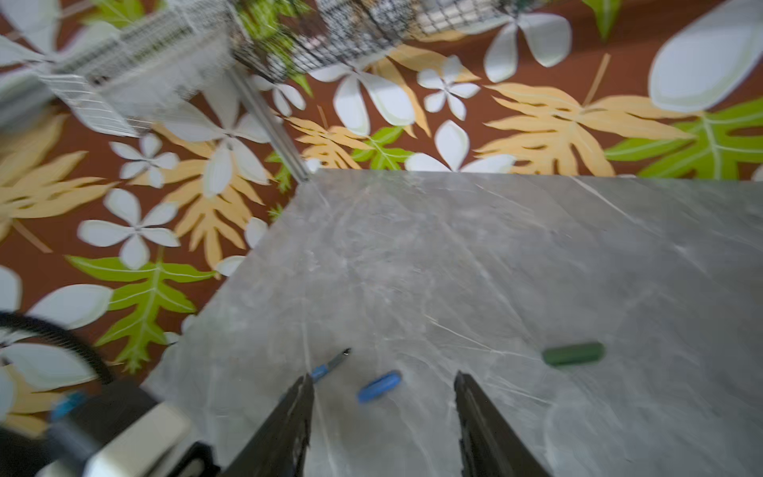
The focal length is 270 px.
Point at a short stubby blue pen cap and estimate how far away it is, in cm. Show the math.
Location: (378, 386)
Opposite edges: (357, 399), (401, 374)
Size in the image = √((401 − 357)² + (399 − 374)²) = 51 px
Real size ≈ 6.3 cm
Distance from the camera = focal length × real size / size in the image = 270 × 6.3 / 51 = 33.4 cm
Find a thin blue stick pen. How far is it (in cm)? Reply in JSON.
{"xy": [330, 366], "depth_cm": 38.7}
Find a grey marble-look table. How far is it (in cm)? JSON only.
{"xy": [537, 255], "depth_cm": 37.6}
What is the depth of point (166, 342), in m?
0.598
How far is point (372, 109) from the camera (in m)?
0.537
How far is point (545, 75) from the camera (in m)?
0.360
